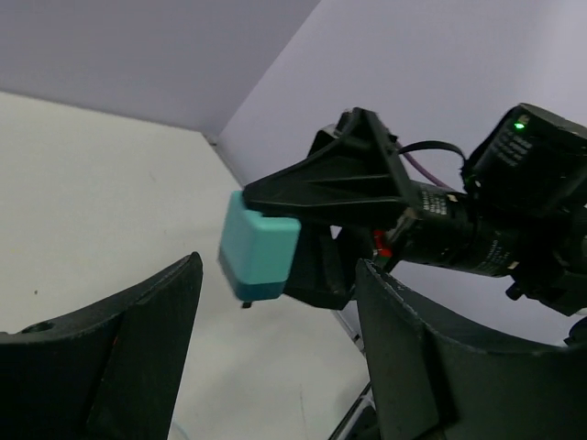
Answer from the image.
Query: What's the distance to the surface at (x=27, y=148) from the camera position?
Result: About 50.8 cm.
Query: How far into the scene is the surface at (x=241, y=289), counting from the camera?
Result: Depth: 17.6 cm.
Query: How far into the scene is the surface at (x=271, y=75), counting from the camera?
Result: The camera is 88.5 cm from the surface at (x=271, y=75).
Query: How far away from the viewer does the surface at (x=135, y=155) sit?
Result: It's about 66.7 cm away.
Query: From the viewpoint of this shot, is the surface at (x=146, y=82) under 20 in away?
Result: nope
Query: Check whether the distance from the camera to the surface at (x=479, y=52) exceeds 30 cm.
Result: yep
